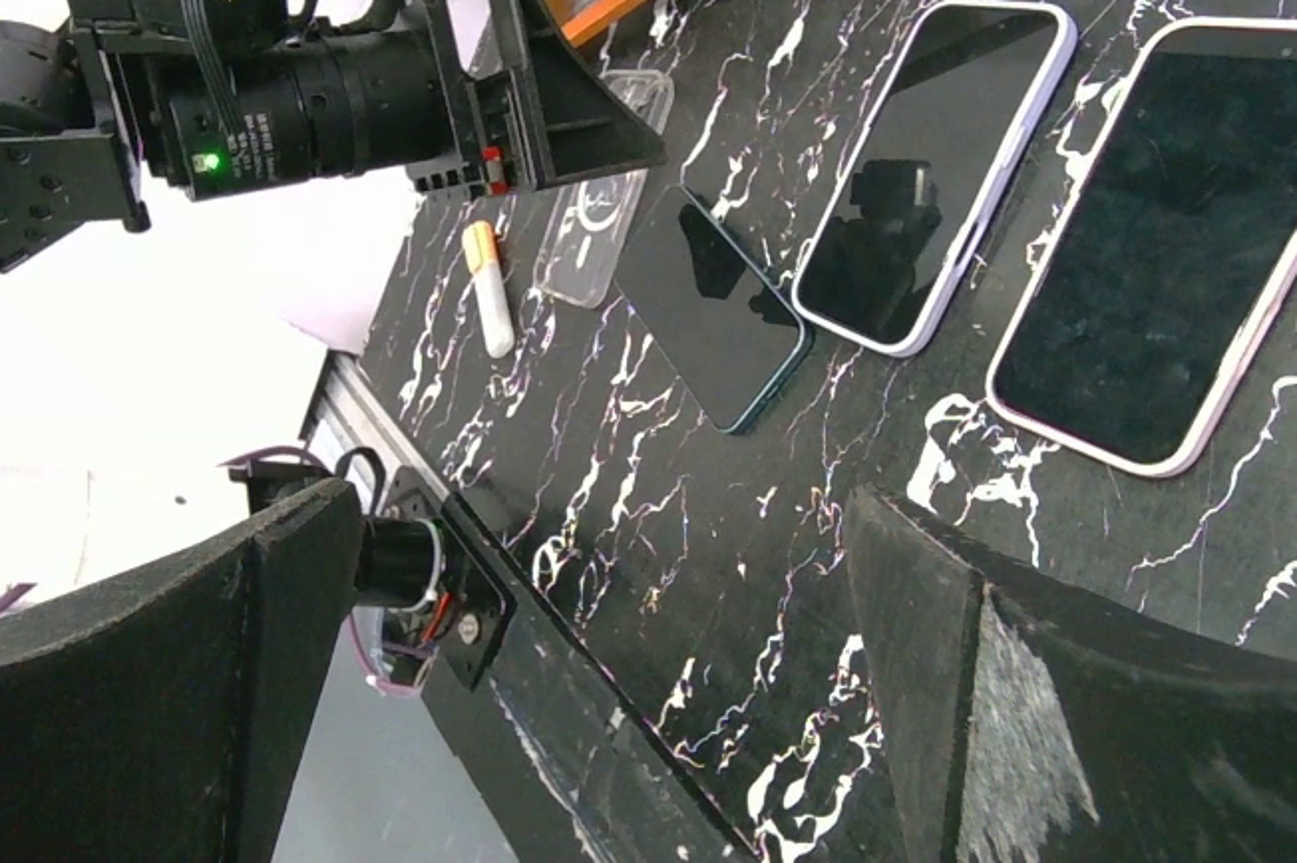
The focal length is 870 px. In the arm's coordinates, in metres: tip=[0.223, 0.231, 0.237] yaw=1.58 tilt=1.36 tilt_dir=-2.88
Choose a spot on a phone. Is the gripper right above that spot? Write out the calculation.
Phone: at (1254, 102)
Where the gripper would land: (1111, 606)
Gap right in the picture: about 0.080 m
Gap up in the picture: about 0.149 m
Picture right, in the arm's axes = (cos(yaw), sin(yaw)) = (cos(1.58), sin(1.58)) = (-0.009, 1.000)
Picture up, in the arm's axes = (-sin(yaw), cos(yaw)) = (-1.000, -0.009)
Move = gap right * picture right + gap up * picture up = 0.080 * (-0.009, 1.000) + 0.149 * (-1.000, -0.009) = (-0.150, 0.079) m
New position = tip + move = (0.223, 0.231) + (-0.150, 0.079) = (0.073, 0.310) m
Distance to move = sqrt((-0.150)^2 + 0.079^2) = 0.170 m
Lined up (within 0.02 m)? 0.170 >= 0.02, so no
